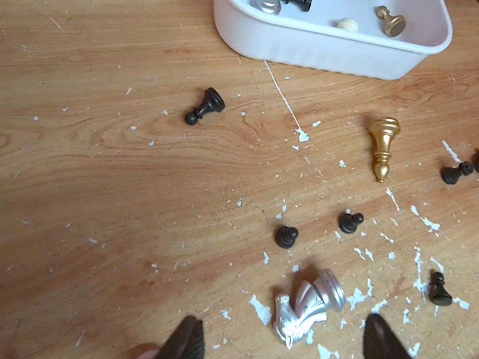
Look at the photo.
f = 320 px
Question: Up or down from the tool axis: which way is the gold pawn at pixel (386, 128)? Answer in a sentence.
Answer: In the tool frame, pointing straight at the gold pawn at pixel (386, 128) requires the gripper to move down.

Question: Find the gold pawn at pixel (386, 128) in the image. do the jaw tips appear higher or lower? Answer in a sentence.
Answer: The jaw tips are lower in the image.

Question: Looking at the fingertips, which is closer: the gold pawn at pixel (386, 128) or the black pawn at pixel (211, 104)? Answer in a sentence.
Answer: Between the gold pawn at pixel (386, 128) and the black pawn at pixel (211, 104), the end effector is closest to the black pawn.

